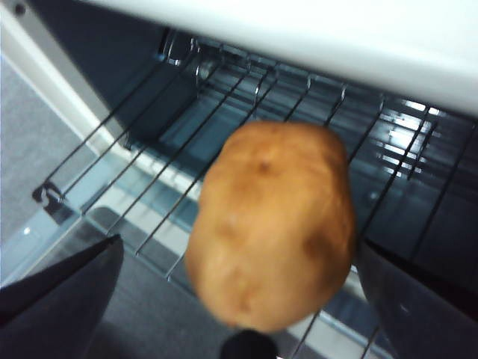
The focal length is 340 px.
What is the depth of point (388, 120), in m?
0.26
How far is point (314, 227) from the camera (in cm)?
11.2
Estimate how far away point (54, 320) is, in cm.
8.8
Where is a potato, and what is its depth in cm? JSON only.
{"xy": [272, 225], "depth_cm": 11.2}
